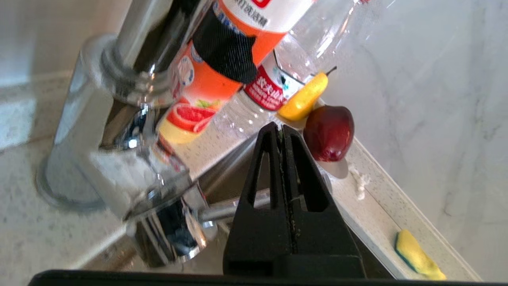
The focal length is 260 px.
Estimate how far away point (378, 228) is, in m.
0.402
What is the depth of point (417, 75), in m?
0.372
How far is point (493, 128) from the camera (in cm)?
35.4
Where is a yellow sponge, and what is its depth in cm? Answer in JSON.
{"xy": [416, 256], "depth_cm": 38.9}
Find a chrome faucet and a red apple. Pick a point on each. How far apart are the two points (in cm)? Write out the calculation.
Chrome faucet: pixel (131, 119), depth ≈ 11.5 cm
Red apple: pixel (329, 133), depth ≈ 36.5 cm
Gap across the image ≈ 16.2 cm
Depth gap = 36.5 - 11.5 = 25.0 cm
Total distance = √(gap across the image² + depth gap²) = √(16.2² + 25.0²) = 29.8 cm
